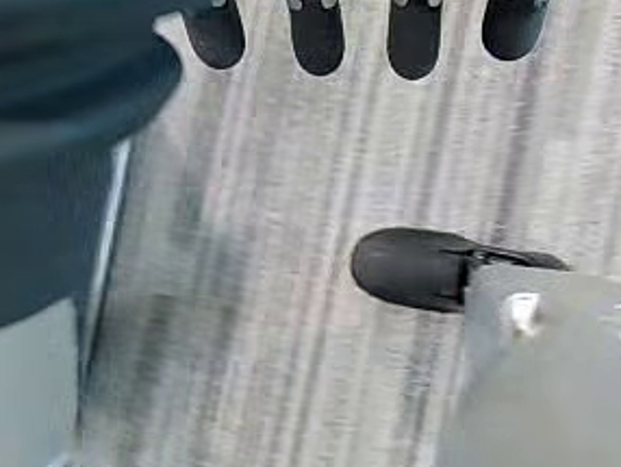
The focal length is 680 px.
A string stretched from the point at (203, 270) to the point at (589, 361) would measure 50.0 centimetres.
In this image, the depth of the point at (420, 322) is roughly 57.4 centimetres.
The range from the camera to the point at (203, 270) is 62.3 centimetres.
